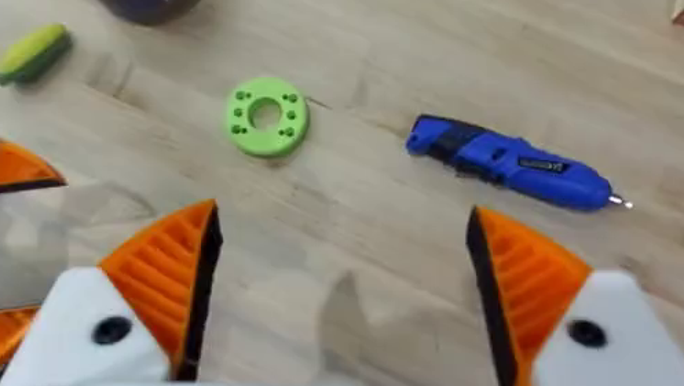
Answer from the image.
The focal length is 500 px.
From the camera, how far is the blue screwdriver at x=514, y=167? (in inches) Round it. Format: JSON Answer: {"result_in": 19}
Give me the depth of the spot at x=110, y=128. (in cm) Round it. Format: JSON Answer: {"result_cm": 56}
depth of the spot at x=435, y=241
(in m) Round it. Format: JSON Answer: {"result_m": 0.52}
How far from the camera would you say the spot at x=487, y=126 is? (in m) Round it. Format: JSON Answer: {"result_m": 0.54}
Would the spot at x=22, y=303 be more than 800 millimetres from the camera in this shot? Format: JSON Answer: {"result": false}
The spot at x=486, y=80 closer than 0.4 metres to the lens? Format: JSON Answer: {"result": false}
